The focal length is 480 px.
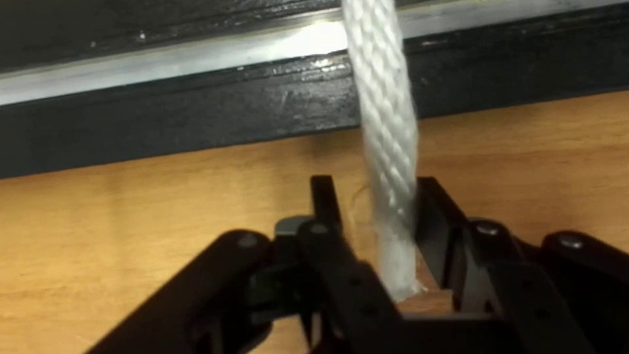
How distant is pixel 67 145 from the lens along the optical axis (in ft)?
0.567

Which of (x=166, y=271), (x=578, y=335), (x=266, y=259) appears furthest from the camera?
(x=166, y=271)

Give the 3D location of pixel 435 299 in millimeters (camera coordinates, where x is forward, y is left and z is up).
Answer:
(218, -53, -54)

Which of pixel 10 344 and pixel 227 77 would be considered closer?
pixel 227 77

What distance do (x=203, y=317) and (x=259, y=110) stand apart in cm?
8.8

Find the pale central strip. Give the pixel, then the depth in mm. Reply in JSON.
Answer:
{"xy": [164, 63], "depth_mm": 172}

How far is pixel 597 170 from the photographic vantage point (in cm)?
21.1

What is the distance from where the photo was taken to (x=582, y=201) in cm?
21.2

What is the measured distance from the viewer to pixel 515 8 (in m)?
0.160

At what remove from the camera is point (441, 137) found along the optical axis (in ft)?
0.709

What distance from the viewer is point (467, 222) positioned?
13.5 cm

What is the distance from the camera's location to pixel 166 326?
9.0 cm

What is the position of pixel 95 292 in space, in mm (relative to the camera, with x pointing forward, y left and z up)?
(232, 107, -56)

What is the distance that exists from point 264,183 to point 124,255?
0.253 ft

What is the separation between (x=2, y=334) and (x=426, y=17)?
0.808ft

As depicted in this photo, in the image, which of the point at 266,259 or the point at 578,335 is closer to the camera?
the point at 578,335

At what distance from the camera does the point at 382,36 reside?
154mm

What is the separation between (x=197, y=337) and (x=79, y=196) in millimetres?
170
